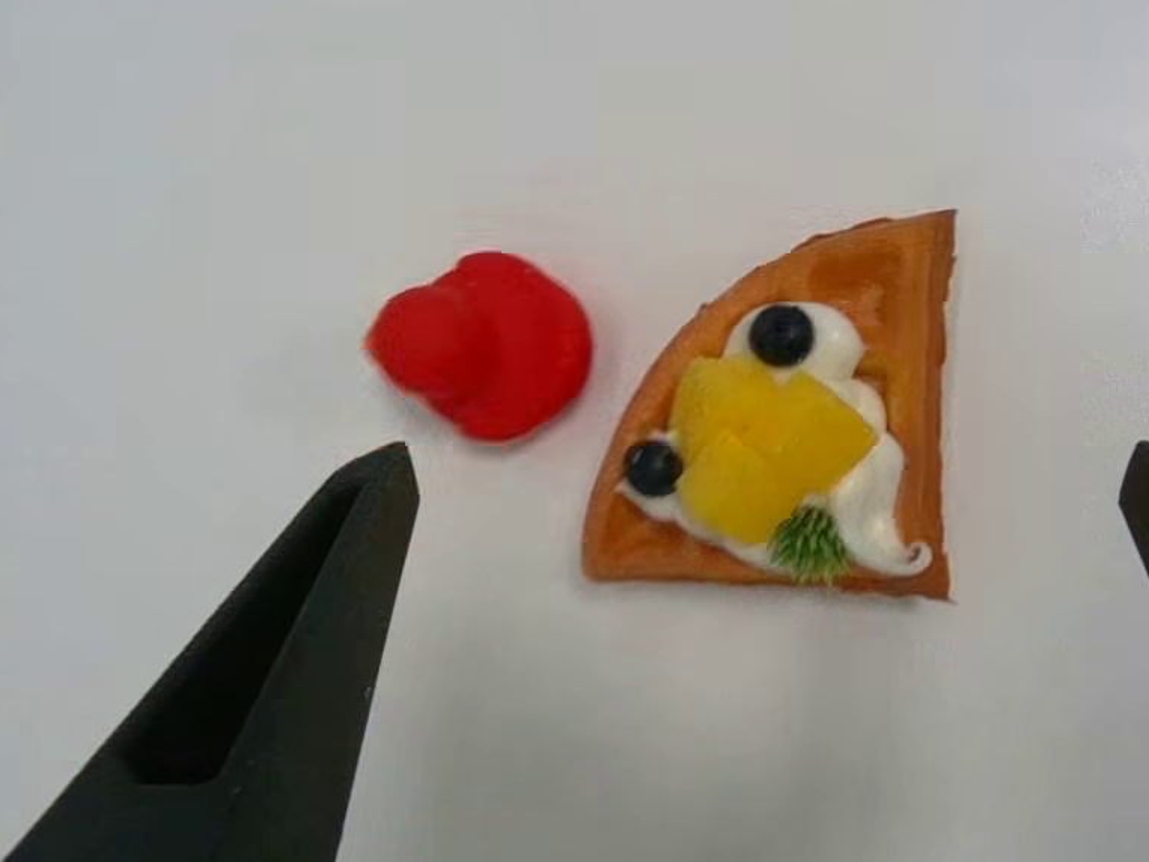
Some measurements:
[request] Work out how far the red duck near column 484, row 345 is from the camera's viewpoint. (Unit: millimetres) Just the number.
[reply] 226
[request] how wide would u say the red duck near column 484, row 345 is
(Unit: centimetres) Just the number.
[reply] 4.6
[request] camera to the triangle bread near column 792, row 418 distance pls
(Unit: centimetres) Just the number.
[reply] 18.8
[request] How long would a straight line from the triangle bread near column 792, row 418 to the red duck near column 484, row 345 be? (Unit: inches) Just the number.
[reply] 3.2
